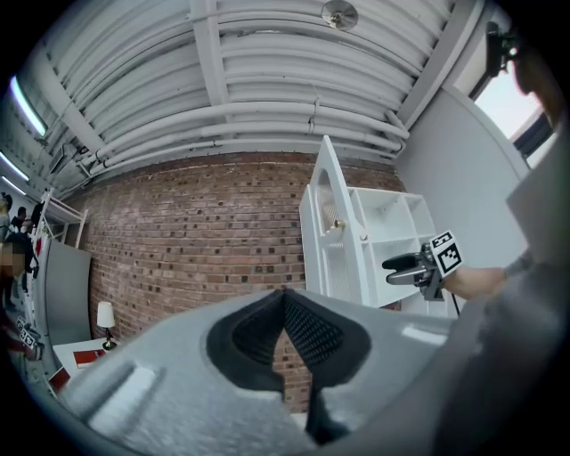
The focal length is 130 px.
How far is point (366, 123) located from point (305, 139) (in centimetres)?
53.3

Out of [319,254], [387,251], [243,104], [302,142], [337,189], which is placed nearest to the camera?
[337,189]

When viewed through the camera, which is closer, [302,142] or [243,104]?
[243,104]

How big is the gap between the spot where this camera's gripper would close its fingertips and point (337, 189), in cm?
33.3

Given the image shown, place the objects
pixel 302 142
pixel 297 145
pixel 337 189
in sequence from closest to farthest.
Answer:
pixel 337 189
pixel 302 142
pixel 297 145

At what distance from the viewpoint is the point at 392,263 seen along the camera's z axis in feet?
1.063

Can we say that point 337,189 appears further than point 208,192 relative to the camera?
No

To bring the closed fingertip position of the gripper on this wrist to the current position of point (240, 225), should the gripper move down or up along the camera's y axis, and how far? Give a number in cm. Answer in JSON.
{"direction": "up", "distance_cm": 5.3}

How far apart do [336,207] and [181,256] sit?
3.276 feet

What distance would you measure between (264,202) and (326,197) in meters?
0.566

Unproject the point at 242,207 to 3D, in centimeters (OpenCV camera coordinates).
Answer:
(-31.1, -13.0, 94.8)

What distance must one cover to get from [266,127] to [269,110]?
14.4 cm

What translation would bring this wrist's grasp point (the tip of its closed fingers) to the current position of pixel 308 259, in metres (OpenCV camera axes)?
(0.118, 0.131, 0.601)

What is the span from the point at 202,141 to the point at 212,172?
0.329 metres

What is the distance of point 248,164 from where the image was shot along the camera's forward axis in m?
1.100

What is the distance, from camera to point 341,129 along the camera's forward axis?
0.946 m

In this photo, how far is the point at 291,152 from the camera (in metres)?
1.196

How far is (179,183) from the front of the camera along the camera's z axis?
978 mm

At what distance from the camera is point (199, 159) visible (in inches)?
42.84

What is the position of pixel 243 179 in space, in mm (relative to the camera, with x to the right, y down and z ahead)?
(-340, -378, 1036)

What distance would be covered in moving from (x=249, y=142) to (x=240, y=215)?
0.648 meters

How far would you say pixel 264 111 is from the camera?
78.0cm

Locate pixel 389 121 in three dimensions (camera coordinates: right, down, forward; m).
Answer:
(1.146, -1.149, 1.030)

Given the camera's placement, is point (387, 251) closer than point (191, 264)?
No

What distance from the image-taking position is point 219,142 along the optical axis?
3.221ft

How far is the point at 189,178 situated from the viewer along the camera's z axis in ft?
3.295

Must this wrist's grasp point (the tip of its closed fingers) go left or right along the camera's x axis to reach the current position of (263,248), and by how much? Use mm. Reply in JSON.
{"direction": "left", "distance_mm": 153}
